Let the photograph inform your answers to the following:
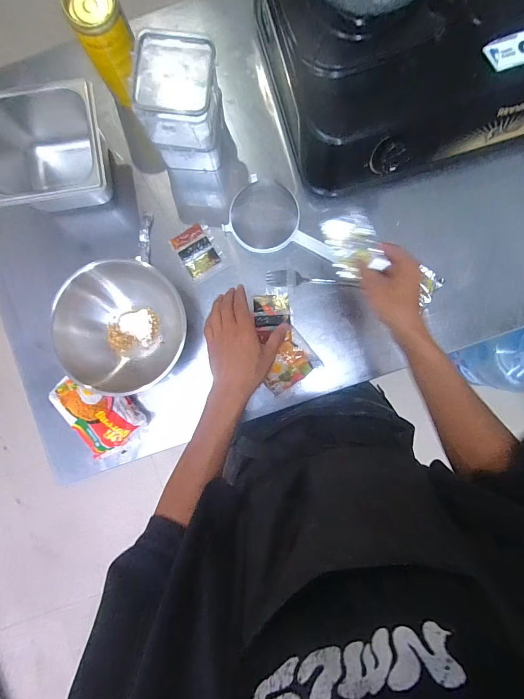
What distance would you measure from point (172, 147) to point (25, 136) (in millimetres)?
258

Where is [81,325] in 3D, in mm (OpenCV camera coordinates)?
(-260, -34, 486)

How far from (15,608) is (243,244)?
6.402ft

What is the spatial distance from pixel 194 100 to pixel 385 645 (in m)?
0.571

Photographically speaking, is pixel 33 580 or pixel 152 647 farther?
pixel 33 580

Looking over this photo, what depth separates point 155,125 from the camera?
46.9 cm

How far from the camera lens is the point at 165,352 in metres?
0.567

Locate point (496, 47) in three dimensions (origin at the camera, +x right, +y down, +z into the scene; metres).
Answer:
(0.313, -0.403, 0.451)

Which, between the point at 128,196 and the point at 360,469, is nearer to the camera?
the point at 360,469

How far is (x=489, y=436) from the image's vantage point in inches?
13.97

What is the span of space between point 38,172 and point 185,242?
0.277 m

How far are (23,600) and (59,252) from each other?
1.766 meters

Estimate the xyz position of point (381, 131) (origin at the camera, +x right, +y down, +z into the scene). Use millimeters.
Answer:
(170, -309, 479)

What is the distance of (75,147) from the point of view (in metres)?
0.600

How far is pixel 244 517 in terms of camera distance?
0.331 meters

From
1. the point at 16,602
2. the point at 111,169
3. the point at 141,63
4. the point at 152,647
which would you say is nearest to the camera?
the point at 152,647

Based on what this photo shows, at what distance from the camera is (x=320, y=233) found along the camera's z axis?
0.545 m

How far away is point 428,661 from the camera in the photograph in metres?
0.160

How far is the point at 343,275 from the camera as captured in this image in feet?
1.784

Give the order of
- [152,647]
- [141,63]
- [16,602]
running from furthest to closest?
[16,602] → [141,63] → [152,647]

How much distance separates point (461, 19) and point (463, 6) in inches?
0.66

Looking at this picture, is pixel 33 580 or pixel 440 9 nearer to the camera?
pixel 440 9

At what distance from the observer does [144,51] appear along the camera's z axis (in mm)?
447
